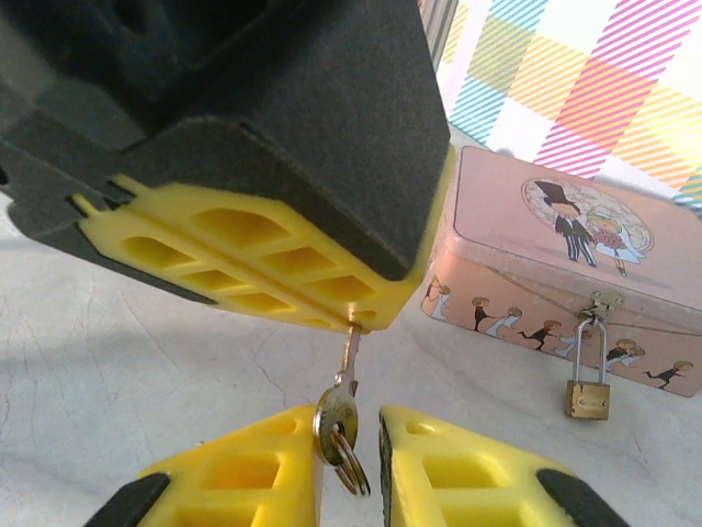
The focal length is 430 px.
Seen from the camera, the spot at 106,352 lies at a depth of 11 inches.
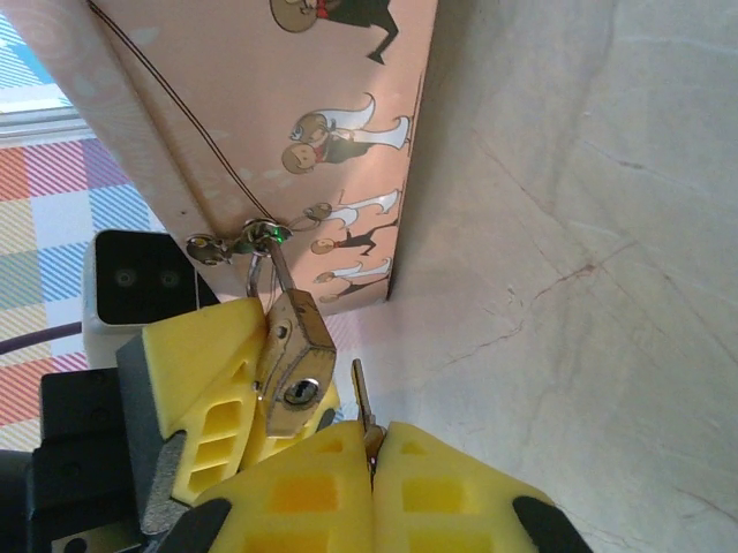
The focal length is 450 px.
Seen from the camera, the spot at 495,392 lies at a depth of 6 inches.
